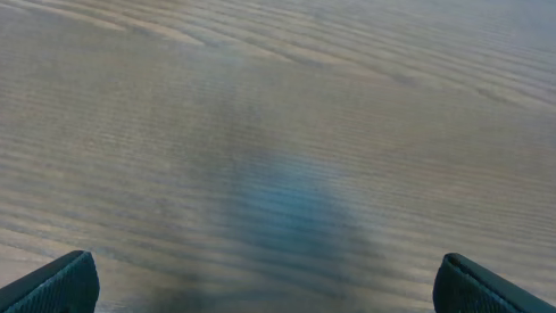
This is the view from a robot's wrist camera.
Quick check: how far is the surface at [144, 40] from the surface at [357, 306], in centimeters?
It's about 24.0 centimeters.
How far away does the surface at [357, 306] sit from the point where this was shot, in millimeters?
Around 206 millimeters.
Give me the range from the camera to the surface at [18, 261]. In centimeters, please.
Maybe 18.2 centimeters.
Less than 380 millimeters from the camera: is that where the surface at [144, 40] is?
yes
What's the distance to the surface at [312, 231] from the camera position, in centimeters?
That's 22.3 centimeters.
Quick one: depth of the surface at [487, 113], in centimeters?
31.6 centimeters.
